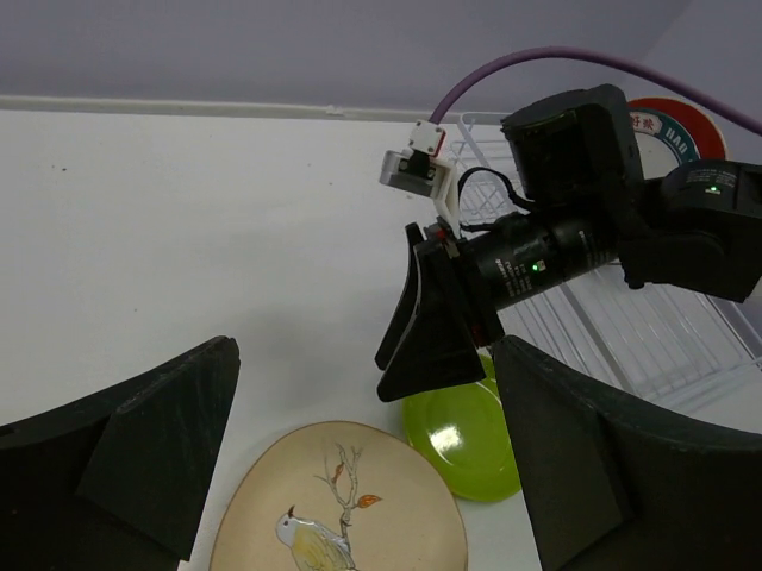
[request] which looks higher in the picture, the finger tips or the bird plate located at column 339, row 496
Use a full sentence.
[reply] In the picture, the finger tips appear higher than the bird plate located at column 339, row 496.
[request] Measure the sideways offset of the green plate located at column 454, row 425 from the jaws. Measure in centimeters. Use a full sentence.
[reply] With respect to the gripper tips, the lateral displacement of the green plate located at column 454, row 425 is 7.6 cm to the right.
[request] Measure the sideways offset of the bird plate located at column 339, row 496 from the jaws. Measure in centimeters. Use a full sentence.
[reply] With respect to the gripper tips, the lateral displacement of the bird plate located at column 339, row 496 is 3.1 cm to the left.
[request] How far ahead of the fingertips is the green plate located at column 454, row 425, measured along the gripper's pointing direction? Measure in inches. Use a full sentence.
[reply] Counting only the direction the gripper points, the green plate located at column 454, row 425 is ahead of the jaw tips by 4.2 in.
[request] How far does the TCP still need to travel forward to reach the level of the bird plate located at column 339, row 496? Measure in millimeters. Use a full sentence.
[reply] Along where the gripper points, the separation between its tips and the bird plate located at column 339, row 496 is 30 mm.
